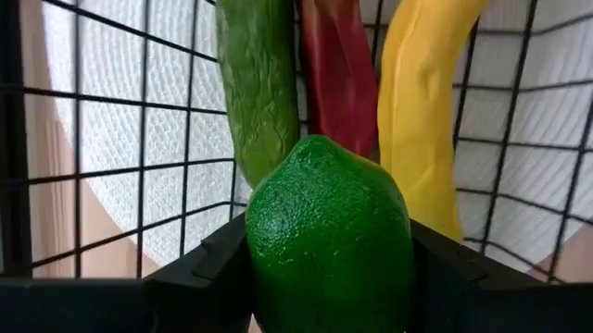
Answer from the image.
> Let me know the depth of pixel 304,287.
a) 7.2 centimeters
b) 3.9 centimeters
a
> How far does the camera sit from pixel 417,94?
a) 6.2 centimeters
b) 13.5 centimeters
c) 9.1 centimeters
b
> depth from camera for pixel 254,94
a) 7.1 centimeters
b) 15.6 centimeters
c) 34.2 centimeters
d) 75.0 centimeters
b
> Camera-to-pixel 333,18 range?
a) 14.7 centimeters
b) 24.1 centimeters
a
